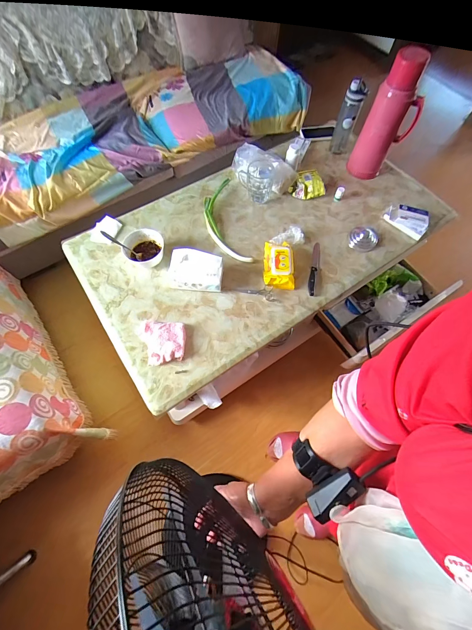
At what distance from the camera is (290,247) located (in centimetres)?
96.2

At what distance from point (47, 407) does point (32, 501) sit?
1.474ft

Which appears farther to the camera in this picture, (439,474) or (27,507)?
(27,507)

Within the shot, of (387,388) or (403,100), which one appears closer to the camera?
(387,388)

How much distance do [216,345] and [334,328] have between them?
22.08 inches

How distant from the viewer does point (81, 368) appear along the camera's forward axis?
1269mm

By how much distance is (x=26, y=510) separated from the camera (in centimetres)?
102.6

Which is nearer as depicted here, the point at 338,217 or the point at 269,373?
the point at 338,217

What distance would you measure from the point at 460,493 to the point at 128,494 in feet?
1.063

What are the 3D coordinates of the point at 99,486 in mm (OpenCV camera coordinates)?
(-535, 671, 1135)

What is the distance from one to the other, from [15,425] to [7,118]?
1.390m

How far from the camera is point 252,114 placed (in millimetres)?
1524

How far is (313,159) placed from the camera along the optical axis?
1256 mm

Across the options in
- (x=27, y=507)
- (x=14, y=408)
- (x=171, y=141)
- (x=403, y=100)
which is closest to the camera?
(x=14, y=408)

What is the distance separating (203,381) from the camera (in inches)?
31.09

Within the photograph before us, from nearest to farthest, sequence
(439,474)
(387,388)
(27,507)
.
(439,474)
(387,388)
(27,507)

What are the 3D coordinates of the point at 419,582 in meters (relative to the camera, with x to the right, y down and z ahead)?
(0.149, 0.216, 0.234)

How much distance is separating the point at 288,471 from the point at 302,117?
1.733 metres

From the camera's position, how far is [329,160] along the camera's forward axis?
1206 mm

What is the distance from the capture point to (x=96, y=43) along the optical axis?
1.349 metres

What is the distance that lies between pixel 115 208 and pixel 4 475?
112.2 cm

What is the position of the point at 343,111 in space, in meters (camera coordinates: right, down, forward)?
(0.390, -0.737, 1.050)

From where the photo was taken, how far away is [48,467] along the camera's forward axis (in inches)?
38.26
